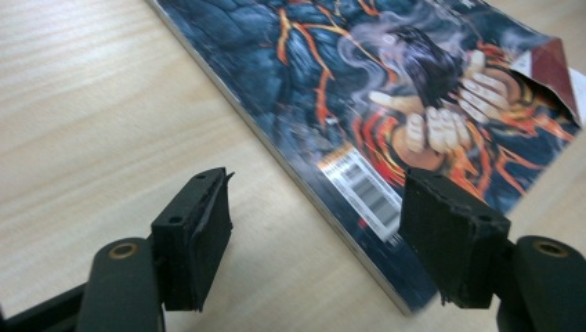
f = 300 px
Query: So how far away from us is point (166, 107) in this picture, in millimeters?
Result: About 135 millimeters from the camera.
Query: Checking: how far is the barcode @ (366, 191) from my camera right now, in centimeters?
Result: The barcode @ (366, 191) sits about 12.3 centimeters away.
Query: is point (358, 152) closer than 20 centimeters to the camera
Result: Yep.
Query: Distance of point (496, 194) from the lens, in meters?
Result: The camera is 0.132 meters from point (496, 194).
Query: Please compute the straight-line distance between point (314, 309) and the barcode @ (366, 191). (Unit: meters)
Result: About 0.049 meters apart.
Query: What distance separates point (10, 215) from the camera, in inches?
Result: Roughly 4.1 inches from the viewpoint.
